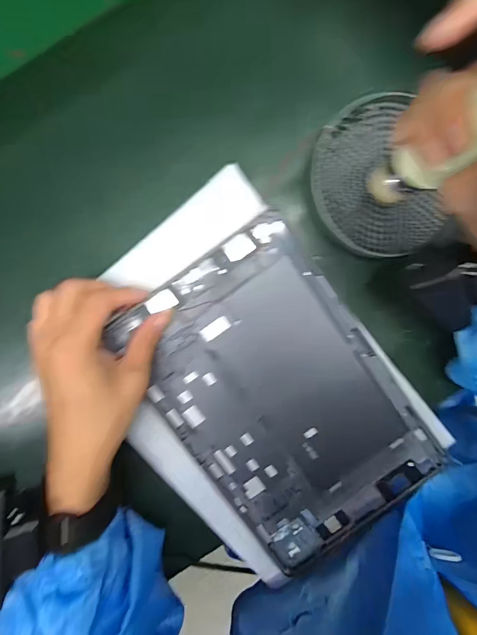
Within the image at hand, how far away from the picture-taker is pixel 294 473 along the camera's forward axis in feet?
0.939

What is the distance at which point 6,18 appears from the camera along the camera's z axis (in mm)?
283

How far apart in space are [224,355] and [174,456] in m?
0.090

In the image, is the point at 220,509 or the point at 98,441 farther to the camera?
the point at 220,509

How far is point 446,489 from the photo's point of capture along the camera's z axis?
311mm

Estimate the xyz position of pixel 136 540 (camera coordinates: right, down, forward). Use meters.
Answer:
(-0.076, 0.165, 0.258)

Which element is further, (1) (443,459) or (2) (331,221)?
(1) (443,459)

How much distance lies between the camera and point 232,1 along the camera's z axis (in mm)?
263

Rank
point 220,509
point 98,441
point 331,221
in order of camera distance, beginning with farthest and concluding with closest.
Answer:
point 220,509, point 331,221, point 98,441

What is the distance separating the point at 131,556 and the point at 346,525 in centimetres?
17.3

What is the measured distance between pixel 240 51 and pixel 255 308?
0.206 meters

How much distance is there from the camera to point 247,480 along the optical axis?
285mm

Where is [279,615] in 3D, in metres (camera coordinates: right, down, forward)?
(0.030, 0.217, 0.254)

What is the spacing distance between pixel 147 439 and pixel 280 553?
147mm

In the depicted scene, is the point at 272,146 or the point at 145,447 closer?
the point at 145,447

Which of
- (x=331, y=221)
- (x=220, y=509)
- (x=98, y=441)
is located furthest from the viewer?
(x=220, y=509)

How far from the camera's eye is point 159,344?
26.6 cm

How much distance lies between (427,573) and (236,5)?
0.410m

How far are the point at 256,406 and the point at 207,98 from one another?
0.256 meters

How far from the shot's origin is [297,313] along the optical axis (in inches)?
10.73

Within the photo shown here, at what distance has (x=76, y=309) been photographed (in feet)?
0.739

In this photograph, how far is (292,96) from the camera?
0.292 meters

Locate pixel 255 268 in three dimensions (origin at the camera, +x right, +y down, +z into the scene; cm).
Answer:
(1.3, -3.8, 26.6)
